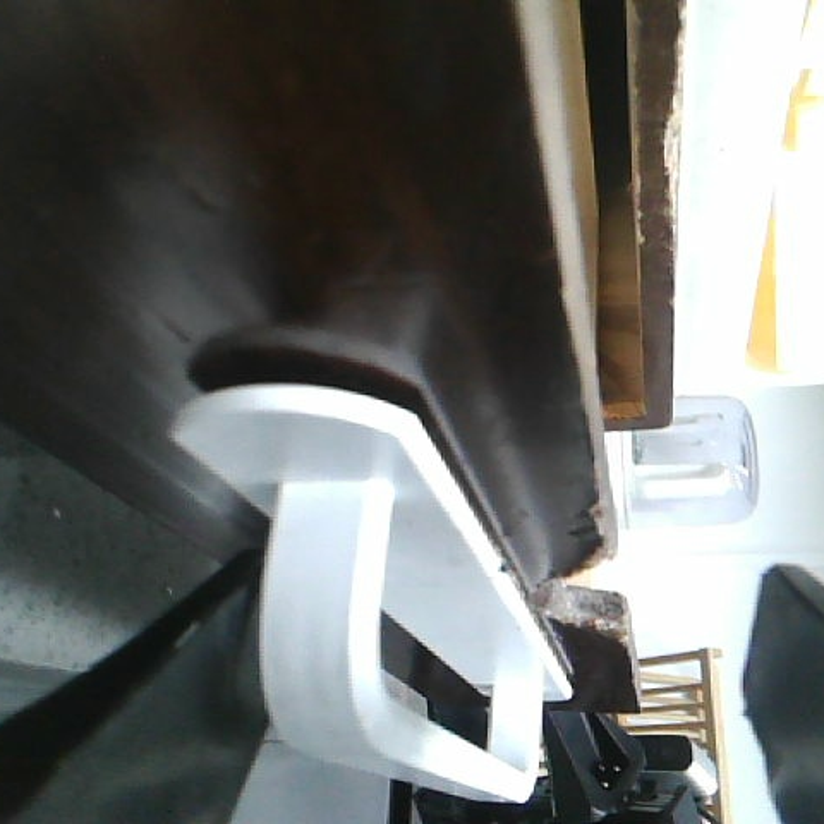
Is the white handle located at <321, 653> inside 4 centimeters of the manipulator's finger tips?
yep
